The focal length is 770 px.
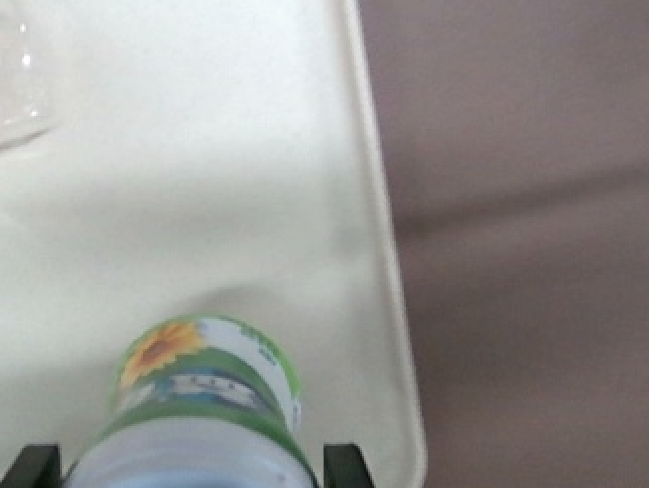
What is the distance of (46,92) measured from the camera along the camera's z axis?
0.839 feet

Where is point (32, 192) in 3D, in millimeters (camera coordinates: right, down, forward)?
(-104, -18, 264)

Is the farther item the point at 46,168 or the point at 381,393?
the point at 381,393

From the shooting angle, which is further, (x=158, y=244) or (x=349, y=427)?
(x=349, y=427)

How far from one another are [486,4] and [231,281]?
13.0 cm

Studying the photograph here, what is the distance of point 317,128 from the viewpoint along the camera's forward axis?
0.266m

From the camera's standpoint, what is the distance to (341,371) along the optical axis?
288 millimetres

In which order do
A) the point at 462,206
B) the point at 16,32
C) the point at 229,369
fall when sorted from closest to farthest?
the point at 229,369
the point at 16,32
the point at 462,206

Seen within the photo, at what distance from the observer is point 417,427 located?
28.9 centimetres

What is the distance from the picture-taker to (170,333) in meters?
0.196

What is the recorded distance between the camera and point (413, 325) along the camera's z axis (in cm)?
28.8

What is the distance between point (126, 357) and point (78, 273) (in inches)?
3.33

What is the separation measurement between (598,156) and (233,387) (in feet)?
0.569

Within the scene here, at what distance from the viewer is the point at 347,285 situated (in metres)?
0.280

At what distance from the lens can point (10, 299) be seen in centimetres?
27.2

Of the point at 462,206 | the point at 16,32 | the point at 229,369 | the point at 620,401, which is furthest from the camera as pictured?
the point at 620,401

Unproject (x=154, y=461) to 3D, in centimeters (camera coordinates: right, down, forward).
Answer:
(-2.9, 3.6, 12.8)

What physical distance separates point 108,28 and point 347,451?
17.3 centimetres

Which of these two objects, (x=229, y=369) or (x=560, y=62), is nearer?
(x=229, y=369)

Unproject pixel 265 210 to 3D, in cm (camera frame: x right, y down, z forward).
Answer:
(-2.1, -1.2, 27.1)

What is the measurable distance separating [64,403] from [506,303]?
168mm

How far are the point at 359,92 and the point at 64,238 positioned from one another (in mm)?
116

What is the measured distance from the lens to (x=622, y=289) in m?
0.290
